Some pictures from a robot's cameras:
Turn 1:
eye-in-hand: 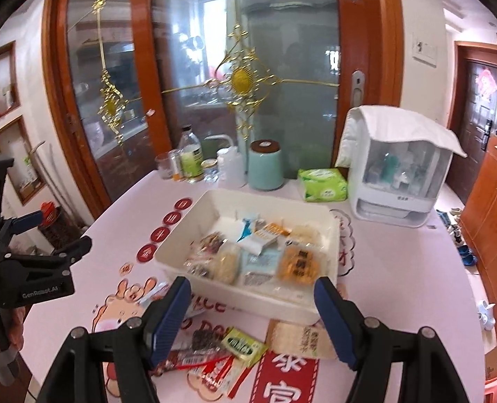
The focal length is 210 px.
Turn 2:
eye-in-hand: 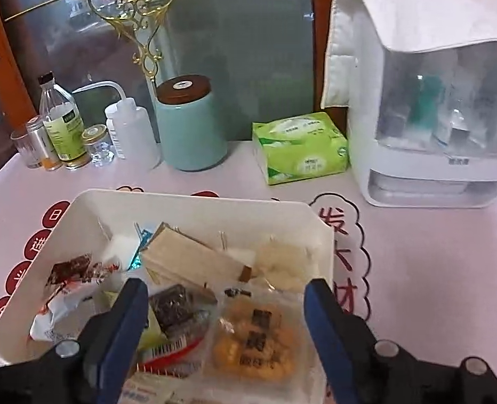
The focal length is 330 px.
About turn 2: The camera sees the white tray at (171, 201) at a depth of 14 in.
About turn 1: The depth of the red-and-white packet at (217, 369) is 10 in.
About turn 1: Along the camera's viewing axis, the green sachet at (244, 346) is 11 in out.
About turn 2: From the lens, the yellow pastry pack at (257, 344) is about 10 in away.
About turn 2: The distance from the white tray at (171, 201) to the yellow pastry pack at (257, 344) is 8 in.
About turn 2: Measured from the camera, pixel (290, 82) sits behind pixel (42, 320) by 11 in.
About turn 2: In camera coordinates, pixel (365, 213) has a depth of 17 in.
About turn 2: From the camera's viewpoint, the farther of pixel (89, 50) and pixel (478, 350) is pixel (89, 50).
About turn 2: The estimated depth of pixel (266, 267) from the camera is 14 in.
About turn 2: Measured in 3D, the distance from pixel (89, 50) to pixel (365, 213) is 22 in.
